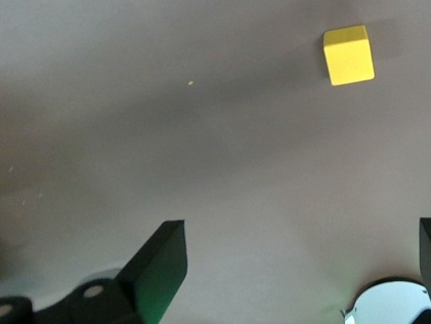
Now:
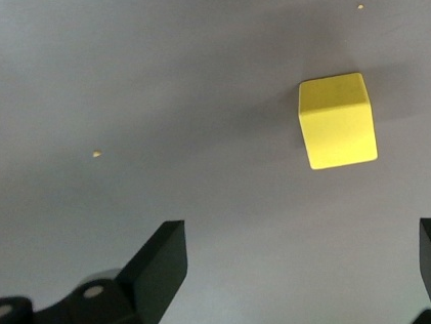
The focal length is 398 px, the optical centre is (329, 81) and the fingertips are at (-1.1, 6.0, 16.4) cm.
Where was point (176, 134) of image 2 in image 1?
[242, 69]
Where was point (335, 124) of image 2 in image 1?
[346, 53]
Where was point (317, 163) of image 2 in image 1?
[336, 81]
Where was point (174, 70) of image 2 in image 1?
[241, 26]
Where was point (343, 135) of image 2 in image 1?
[352, 61]
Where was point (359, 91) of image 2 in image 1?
[362, 34]
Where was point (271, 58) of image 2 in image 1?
[305, 16]
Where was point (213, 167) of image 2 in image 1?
[266, 92]
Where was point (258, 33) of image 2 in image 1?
out of view
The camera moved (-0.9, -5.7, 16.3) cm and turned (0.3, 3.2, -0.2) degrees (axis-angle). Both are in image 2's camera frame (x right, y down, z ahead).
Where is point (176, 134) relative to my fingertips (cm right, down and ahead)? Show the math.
In image 1: (242, 69)
Lens distortion: small
Corrected for the turn = (242, 69) rotated by (-0.3, -3.2, 0.2) degrees = (218, 71)
Shift in y = 71 - 134 = -63 px
Pixels from centre = 71 - 81 = -10 px
Depth = (focal length * move down - pixels from centre * move ahead) / shift = (398 * (-5.7) - (-10) * 16.3) / (-63) = (-2268.6 - (-163)) / (-63) = -2105.6 / (-63) = 33.4 cm
Right of the camera = (x - centre x) * depth / focal length = (176 - 329) * 33.4 / 398 = -12.8 cm
Down from the camera = (y - centre y) * depth / focal length = (134 - 81) * 33.4 / 398 = 4.4 cm
From the fingertips = (right, down, depth) - fingertips = (-12.8, 4.4, 33.4) - (-1.1, 6.0, 16.4) = (-11.7, -1.6, 17.0) cm
Between the fingers? no
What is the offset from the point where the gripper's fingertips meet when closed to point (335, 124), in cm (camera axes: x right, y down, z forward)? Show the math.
In image 1: (346, 53)
Lens distortion: small
Corrected for the turn = (346, 53) rotated by (-0.3, -3.2, 0.2) degrees = (324, 55)
Shift in y = 55 - 124 = -69 px
Pixels from centre = 55 - 81 = -26 px
Depth = (focal length * move down - pixels from centre * move ahead) / shift = (398 * (-5.7) - (-26) * 16.3) / (-69) = (-2268.6 - (-423.8)) / (-69) = -1844.8 / (-69) = 26.7 cm
Right of the camera = (x - centre x) * depth / focal length = (335 - 329) * 26.7 / 398 = 0.4 cm
Down from the camera = (y - centre y) * depth / focal length = (124 - 81) * 26.7 / 398 = 2.9 cm
From the fingertips = (right, down, depth) - fingertips = (0.4, 2.9, 26.7) - (-1.1, 6.0, 16.4) = (1.5, -3.1, 10.3) cm
Between the fingers? no
